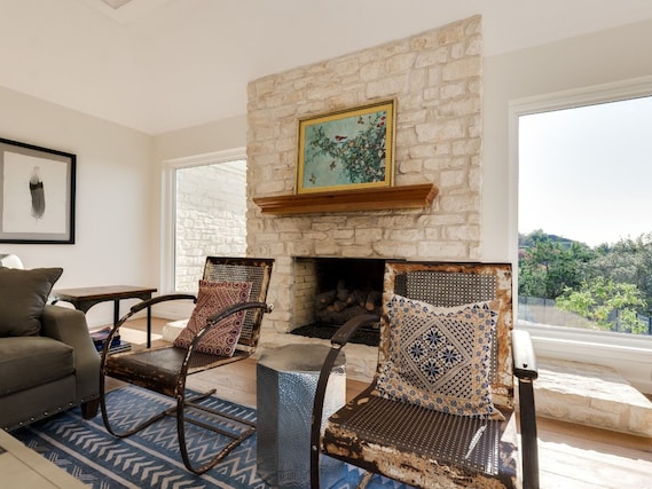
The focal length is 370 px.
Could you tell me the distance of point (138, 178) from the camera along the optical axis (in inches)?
189

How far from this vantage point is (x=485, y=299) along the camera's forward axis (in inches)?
60.4

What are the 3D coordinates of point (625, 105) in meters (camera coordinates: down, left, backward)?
(-1.00, -2.16, -2.73)

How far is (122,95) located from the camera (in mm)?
4148

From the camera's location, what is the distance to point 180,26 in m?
3.27

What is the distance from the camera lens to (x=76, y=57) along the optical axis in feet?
11.5

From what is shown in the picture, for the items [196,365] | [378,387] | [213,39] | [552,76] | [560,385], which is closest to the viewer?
[378,387]

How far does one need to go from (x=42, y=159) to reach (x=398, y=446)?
14.5 ft

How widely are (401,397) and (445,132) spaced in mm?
2113

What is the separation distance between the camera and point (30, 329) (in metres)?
2.03

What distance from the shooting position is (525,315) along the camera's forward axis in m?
3.02

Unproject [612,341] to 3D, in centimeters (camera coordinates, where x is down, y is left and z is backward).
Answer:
(70, -206, -271)

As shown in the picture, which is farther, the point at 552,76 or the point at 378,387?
the point at 552,76

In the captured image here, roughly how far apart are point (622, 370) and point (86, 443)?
3.33 m

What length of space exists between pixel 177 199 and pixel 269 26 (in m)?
2.68

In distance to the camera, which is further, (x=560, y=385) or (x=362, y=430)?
(x=560, y=385)

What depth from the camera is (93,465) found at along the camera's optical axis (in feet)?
5.39

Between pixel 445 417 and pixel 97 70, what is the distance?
4.35 meters

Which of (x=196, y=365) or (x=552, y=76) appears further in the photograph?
(x=552, y=76)

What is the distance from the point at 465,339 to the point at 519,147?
7.58 feet

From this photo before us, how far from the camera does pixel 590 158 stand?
283cm

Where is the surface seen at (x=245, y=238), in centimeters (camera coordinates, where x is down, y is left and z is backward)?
(-6, 88, -404)

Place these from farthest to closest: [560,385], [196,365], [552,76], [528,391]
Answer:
[552,76], [560,385], [196,365], [528,391]
